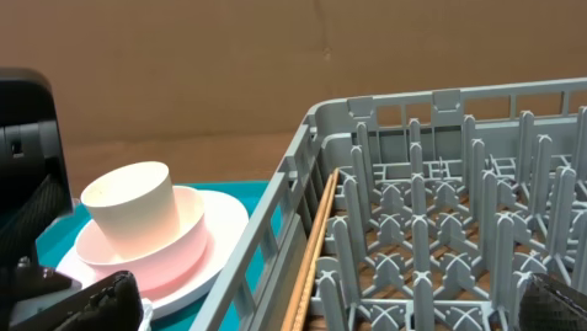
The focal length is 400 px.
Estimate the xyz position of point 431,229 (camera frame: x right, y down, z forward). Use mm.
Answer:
(131, 61, 371)

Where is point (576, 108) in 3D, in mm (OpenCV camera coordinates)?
(330, -66, 433)

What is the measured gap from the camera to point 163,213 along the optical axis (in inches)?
14.48

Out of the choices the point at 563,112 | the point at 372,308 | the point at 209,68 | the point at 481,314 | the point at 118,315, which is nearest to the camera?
the point at 118,315

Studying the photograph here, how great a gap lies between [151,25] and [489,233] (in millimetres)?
573

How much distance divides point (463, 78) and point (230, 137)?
38.5cm

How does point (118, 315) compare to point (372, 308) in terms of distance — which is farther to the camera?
point (372, 308)

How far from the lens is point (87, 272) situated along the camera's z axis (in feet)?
1.277

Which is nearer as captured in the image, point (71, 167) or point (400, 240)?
point (400, 240)

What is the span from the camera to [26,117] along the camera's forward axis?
6.82 inches

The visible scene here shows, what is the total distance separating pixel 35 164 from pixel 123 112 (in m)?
0.610

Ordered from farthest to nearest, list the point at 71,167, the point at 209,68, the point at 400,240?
1. the point at 71,167
2. the point at 209,68
3. the point at 400,240

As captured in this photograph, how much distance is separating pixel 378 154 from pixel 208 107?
340 mm

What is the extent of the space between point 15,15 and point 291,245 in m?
0.684

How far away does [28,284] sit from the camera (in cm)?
23.2

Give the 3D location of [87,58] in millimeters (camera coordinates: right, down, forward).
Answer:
(-351, -184, 707)

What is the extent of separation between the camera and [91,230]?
1.308 feet

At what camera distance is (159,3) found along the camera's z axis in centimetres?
61.6

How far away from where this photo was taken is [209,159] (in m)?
0.629

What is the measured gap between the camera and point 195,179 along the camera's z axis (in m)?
0.579

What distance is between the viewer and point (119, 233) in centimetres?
36.2

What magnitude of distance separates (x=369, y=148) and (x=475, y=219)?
148 mm
